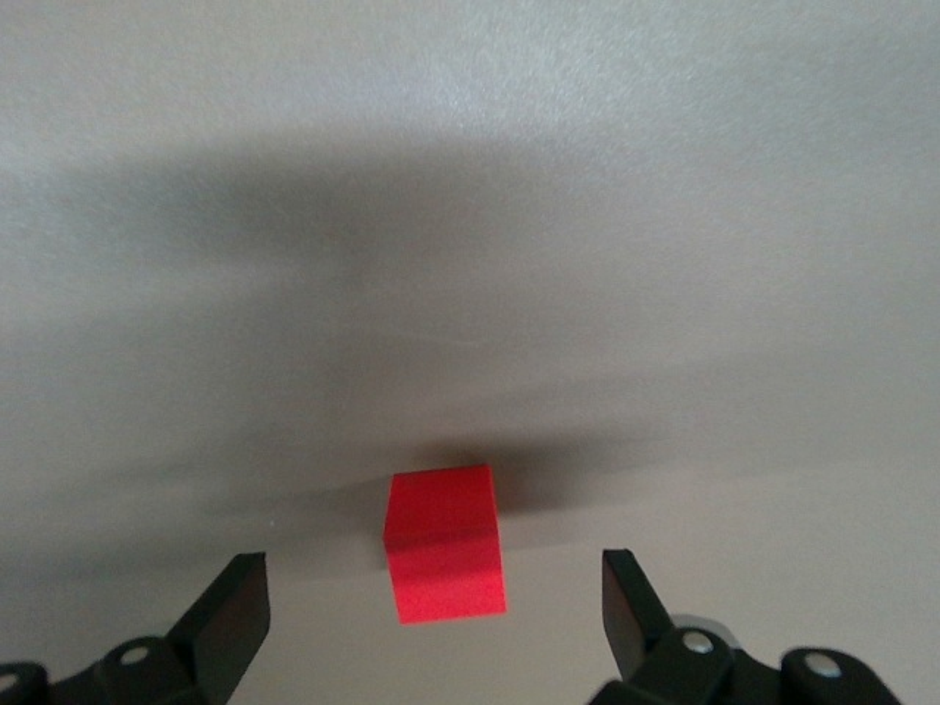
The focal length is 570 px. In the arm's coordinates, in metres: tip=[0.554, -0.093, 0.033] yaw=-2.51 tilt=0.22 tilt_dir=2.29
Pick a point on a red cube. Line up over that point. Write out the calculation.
Red cube: at (444, 544)
Where the gripper would land: (436, 541)
Gap right in the picture: about 0.003 m
Gap up in the picture: about -0.001 m
Picture right, in the arm's axes = (cos(yaw), sin(yaw)) = (cos(-2.51), sin(-2.51)) = (-0.807, -0.590)
Picture up, in the arm's axes = (-sin(yaw), cos(yaw)) = (0.590, -0.807)
Move = gap right * picture right + gap up * picture up = 0.003 * (-0.807, -0.590) + (-0.001) * (0.590, -0.807) = (-0.003, -0.001) m
New position = tip + move = (0.554, -0.093) + (-0.003, -0.001) = (0.551, -0.094) m
Distance to move = sqrt((-0.003)^2 + (-0.001)^2) = 0.003 m
Lined up before the move (within 0.02 m)? 0.003 < 0.02, so yes
